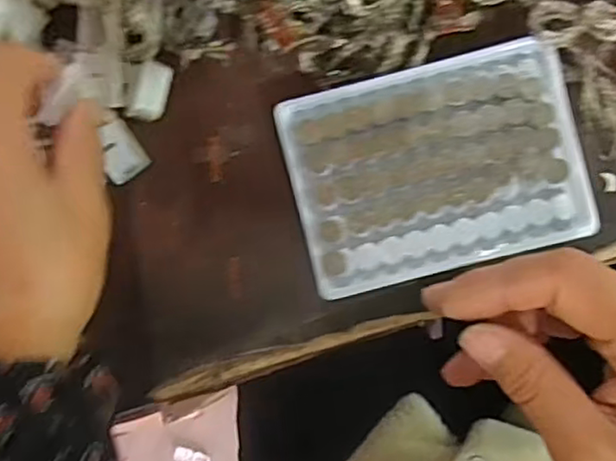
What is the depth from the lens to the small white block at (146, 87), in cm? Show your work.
Edge pixels: (148, 60), (148, 122)
Actual span parallel to the image plane ≈ 2.9 cm
Apparent span = 122 - 60 = 62 px
Focal length ≈ 660 px
Distance = focal length × actual span / apparent span = 660 × 2.9 / 62 = 30.9 cm
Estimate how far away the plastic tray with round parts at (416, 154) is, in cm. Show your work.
Edge pixels: (295, 203), (577, 132)
Actual span parallel to the image plane ≈ 13.6 cm
Apparent span = √((577 - 295)² + (203 - 132)²) = 291 px
Distance = focal length × actual span / apparent span = 660 × 13.6 / 291 = 30.8 cm
